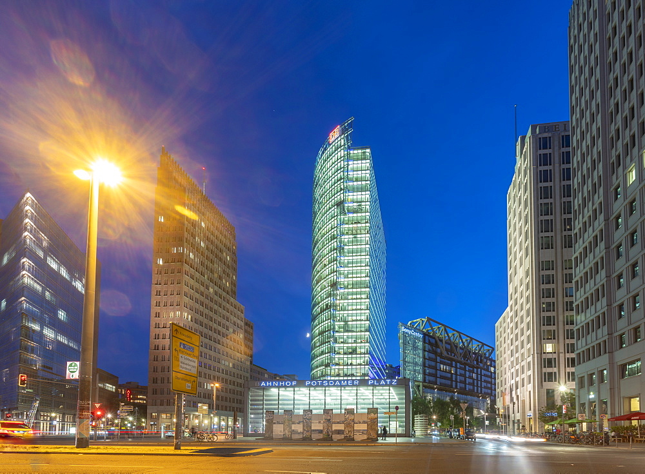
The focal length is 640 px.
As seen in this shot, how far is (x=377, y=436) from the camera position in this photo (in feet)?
210

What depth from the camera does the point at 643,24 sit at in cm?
6756

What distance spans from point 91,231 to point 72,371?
7468 millimetres

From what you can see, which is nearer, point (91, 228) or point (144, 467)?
point (144, 467)

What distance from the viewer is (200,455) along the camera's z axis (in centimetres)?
2964

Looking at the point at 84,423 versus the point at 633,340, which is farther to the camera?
the point at 633,340

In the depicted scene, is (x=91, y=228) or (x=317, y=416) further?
(x=317, y=416)

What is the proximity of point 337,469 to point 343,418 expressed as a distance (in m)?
47.9

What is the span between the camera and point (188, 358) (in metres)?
36.0

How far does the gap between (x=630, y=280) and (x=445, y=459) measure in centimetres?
5152

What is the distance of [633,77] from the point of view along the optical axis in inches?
2813

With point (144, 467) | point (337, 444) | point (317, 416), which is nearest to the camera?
point (144, 467)

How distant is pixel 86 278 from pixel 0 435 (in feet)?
82.8

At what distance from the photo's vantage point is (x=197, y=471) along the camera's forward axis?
19484 mm

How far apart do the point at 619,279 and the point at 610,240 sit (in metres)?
5.14

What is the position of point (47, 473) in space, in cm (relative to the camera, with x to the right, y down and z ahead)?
(-743, 640, 1733)

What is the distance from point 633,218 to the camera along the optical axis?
2771 inches

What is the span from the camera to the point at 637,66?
229ft

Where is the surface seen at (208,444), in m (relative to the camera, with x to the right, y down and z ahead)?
(-8.74, 15.94, 49.22)

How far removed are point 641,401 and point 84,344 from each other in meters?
58.6

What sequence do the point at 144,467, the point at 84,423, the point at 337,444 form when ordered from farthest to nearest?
the point at 337,444 > the point at 84,423 > the point at 144,467

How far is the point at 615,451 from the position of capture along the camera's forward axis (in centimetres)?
4306

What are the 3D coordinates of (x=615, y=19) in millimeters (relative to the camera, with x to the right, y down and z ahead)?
(35679, -26534, 78062)
